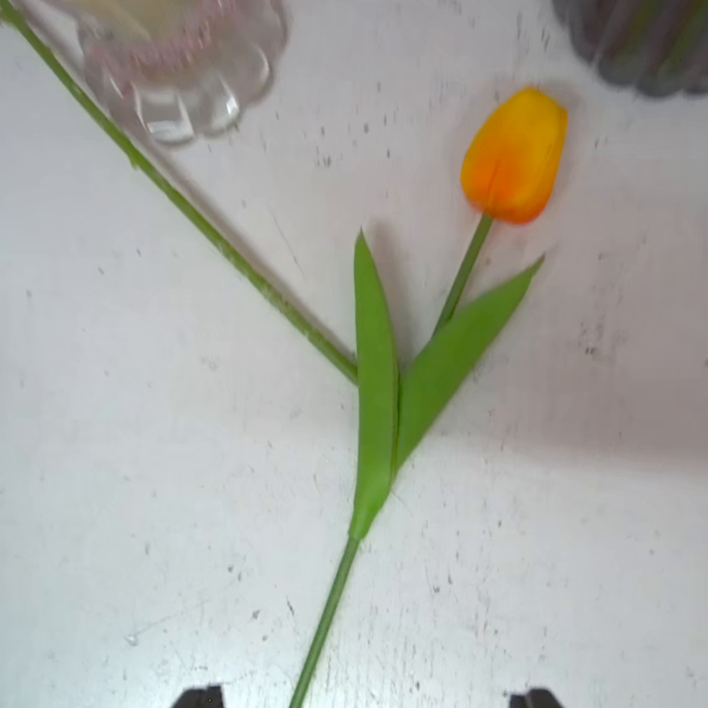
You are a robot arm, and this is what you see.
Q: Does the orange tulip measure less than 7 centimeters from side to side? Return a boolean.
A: True
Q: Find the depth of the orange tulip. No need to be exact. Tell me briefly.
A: About 20 centimeters from the camera.
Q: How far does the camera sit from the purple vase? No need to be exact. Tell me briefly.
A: Roughly 18 centimeters.
